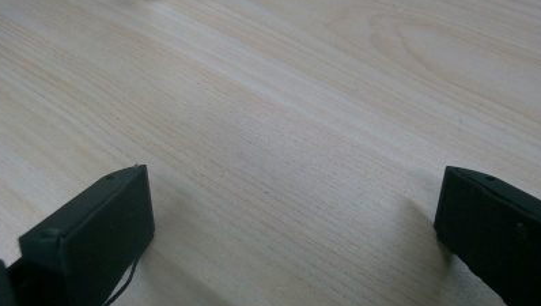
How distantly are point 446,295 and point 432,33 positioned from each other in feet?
0.38

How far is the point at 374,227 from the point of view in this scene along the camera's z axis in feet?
0.32

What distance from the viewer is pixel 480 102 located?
0.12 m

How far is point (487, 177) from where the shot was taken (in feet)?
0.25

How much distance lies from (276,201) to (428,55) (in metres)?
0.10

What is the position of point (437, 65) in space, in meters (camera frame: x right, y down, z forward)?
(0.074, -0.038, 0.131)

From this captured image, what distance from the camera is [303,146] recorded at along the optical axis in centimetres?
11.2

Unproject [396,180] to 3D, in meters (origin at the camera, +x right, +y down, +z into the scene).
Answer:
(0.045, 0.010, 0.106)

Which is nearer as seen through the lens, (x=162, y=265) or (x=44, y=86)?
(x=162, y=265)

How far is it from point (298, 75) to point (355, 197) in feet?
0.19

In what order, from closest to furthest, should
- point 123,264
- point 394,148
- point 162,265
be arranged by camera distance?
point 123,264 → point 162,265 → point 394,148

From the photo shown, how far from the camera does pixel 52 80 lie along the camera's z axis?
125 mm

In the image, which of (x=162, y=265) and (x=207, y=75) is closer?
(x=162, y=265)

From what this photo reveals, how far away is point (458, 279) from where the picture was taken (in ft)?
0.30

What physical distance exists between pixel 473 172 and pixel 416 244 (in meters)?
0.03

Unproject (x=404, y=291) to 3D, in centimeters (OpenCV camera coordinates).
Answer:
(4.1, 4.2, 8.9)

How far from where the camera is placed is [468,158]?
0.11m

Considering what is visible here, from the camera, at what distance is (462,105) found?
0.12 m

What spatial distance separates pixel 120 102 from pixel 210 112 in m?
0.04

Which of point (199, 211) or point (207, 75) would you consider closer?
point (199, 211)

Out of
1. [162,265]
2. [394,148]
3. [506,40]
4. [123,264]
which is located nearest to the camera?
[123,264]

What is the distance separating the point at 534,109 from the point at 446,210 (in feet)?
0.26

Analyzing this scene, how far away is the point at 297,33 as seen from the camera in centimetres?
13.9
